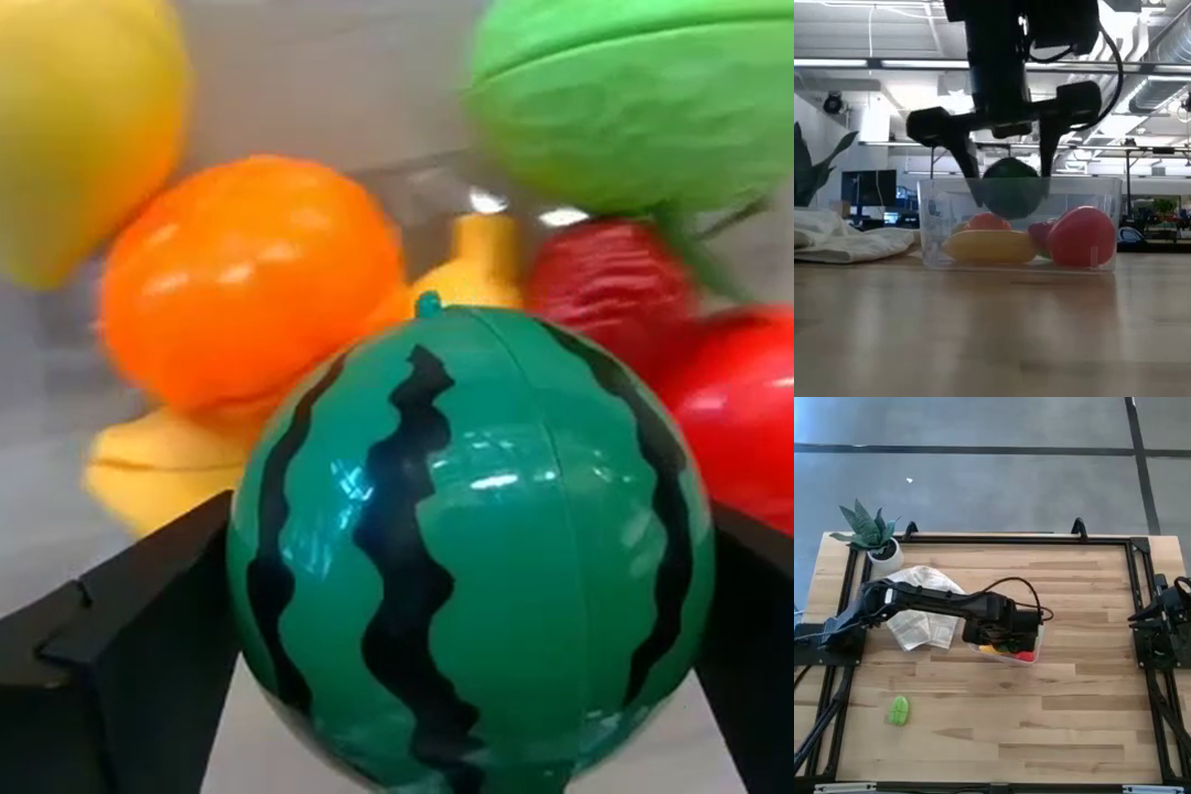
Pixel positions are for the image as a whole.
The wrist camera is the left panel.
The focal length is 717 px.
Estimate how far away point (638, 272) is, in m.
0.131
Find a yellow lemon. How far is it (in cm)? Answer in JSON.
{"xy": [45, 122], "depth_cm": 10.9}
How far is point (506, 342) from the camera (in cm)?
8.1
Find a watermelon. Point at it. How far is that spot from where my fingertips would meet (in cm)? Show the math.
Where the fingertips would meet: pixel (472, 529), depth ≈ 11.0 cm
Watermelon: pixel (467, 541), depth ≈ 7.0 cm
Ahead = object depth − fingertip depth = 7.0 − 11.0 = -4.0 cm
Right of the fingertips ≈ -0.4 cm
Down from the fingertips ≈ -0.6 cm
Straight-line distance = √(ahead² + right² + down²) = √((-4.0)² + (-0.4)² + (-0.6)²) = 4.1 cm
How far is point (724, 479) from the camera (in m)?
0.131
